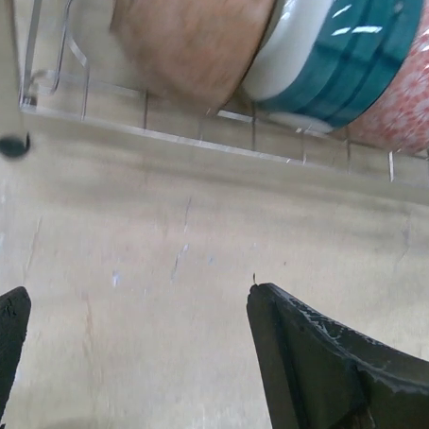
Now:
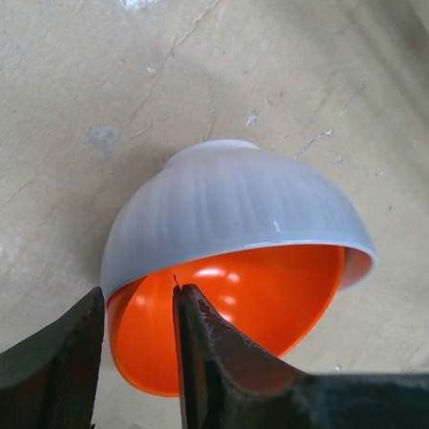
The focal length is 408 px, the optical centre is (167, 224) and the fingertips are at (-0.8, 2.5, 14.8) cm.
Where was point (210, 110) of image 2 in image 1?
[78, 294]
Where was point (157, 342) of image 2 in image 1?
out of view
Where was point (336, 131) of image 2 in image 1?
[191, 242]
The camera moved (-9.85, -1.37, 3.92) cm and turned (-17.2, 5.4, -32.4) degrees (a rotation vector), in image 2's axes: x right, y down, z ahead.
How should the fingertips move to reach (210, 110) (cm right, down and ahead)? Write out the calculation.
Match in image 1: (78, 294)
Lens distortion: small
Corrected for the turn = (78, 294) rotated by (17.2, -5.4, 32.4) degrees = (47, 105)
Disparity in x = 47 - 210 = -163 px
Pixels from centre = 47 - 167 = -120 px
Depth = (focal length * move right - pixels from centre * move ahead) / disparity = (408 * (-9.85) - (-120) * 3.92) / (-163) = (-4018.8 - (-470.4)) / (-163) = -3548.4 / (-163) = 21.8 cm
Right of the camera = (x - centre x) * depth / focal length = (210 - 167) * 21.8 / 408 = 2.3 cm
Down from the camera = (y - centre y) * depth / focal length = (110 - 224) * 21.8 / 408 = -6.1 cm
Offset = (right, down, depth) - fingertips = (2.3, -6.1, 21.8) - (-0.8, 2.5, 14.8) = (3.1, -8.6, 7.0) cm
Would the fingertips close on that exact spot? no
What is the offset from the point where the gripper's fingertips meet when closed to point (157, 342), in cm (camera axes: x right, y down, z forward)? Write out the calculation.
Match in image 1: out of view, so can't triangulate
Depth ≈ 19.2 cm
Right of the camera = (x - centre x) * depth / focal length = (157 - 167) * 19.2 / 408 = -0.5 cm
Down from the camera = (y - centre y) * depth / focal length = (342 - 224) * 19.2 / 408 = 5.6 cm
Offset = (right, down, depth) - fingertips = (-0.5, 5.6, 19.2) - (-0.8, 2.5, 14.8) = (0.3, 3.1, 4.4) cm
Would the fingertips close on that exact spot? no
